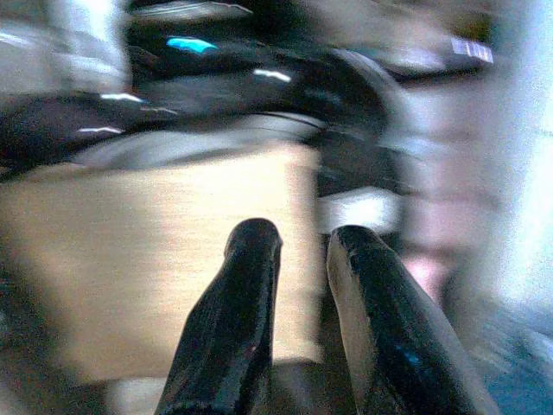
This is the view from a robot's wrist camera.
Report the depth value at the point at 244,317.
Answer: 6.2 cm
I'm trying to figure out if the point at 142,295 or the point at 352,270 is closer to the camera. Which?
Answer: the point at 352,270
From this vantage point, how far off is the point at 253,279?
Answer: 7.0 cm
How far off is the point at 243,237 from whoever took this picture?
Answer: 8.5 cm
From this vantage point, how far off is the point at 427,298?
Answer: 6.8 cm
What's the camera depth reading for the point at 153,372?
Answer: 45.6 cm
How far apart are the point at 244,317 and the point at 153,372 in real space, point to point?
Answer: 46.9 cm
